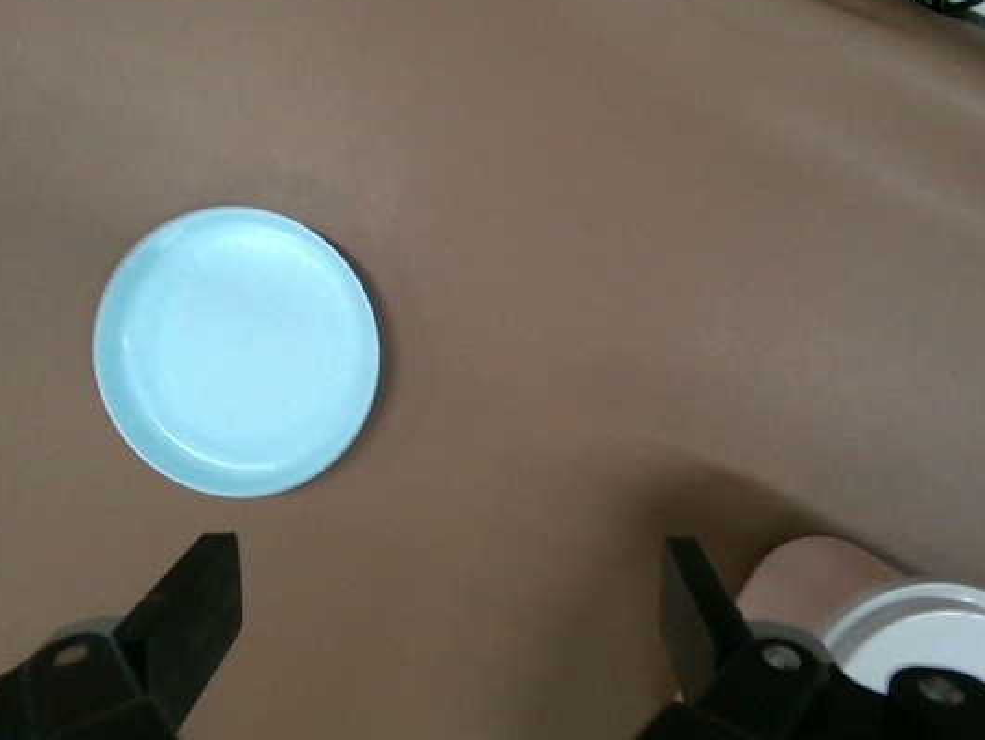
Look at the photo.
To fit around the light blue plate, the fingers should spread 7 inches.
